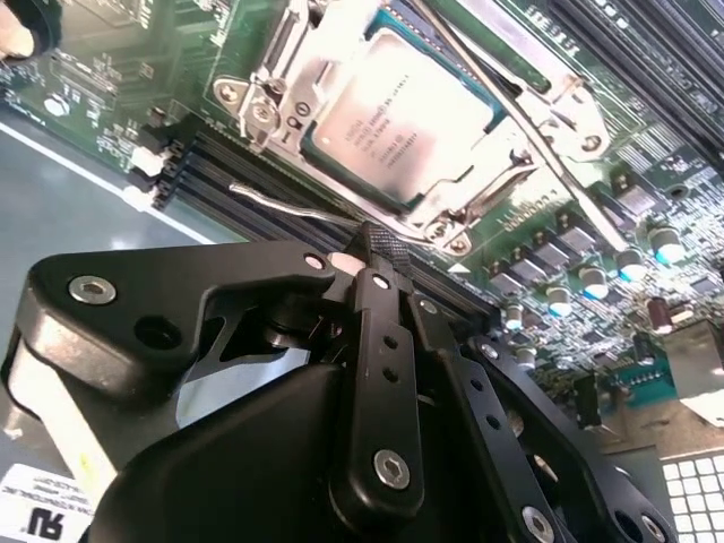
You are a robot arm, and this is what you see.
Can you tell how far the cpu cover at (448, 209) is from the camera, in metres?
0.151 m
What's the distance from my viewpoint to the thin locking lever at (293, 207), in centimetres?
16.8 cm
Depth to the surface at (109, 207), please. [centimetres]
16.9 cm
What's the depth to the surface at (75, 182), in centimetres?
16.7 cm
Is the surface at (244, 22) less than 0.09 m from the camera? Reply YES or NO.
NO
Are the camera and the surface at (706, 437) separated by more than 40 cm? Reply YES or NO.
NO
